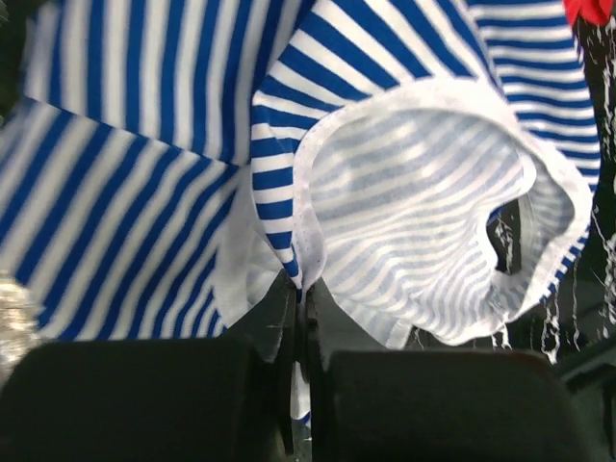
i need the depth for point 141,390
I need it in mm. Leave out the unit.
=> 31
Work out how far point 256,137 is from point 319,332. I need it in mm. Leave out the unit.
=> 62
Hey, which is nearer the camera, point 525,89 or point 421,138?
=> point 421,138
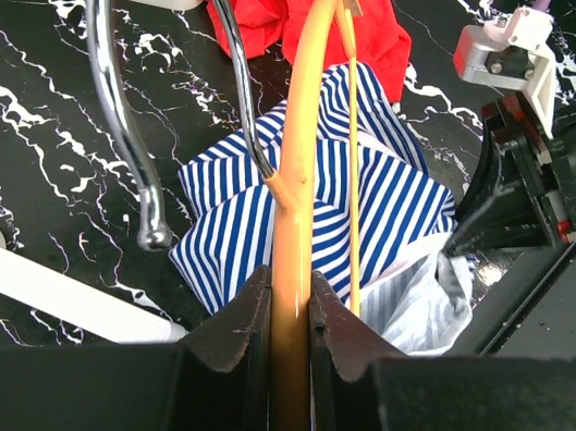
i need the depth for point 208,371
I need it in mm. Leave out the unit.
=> 42
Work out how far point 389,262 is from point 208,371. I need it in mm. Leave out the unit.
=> 261
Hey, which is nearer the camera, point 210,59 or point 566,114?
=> point 566,114
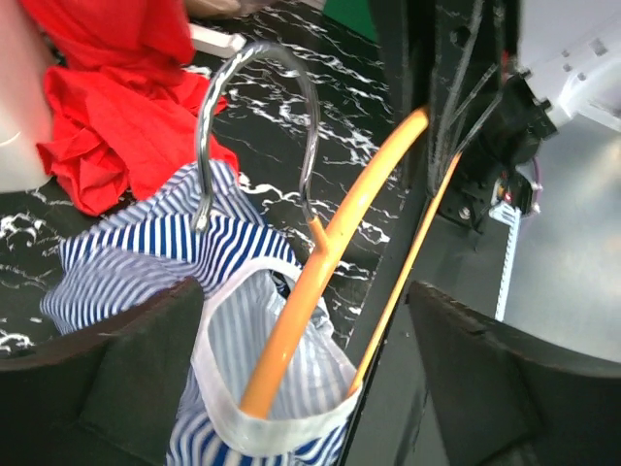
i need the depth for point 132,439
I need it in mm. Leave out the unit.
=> 88
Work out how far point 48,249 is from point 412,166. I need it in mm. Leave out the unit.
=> 387
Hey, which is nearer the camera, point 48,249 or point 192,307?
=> point 192,307
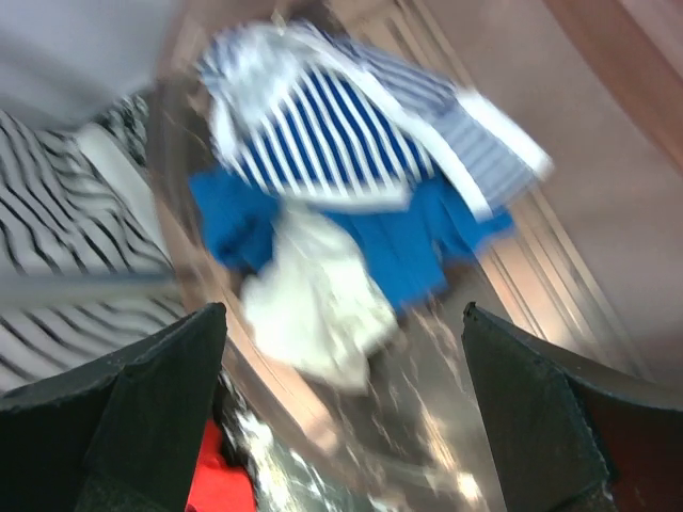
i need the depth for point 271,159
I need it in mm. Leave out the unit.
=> 257
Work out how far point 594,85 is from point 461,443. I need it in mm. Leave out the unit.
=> 313
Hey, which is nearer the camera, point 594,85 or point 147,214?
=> point 594,85
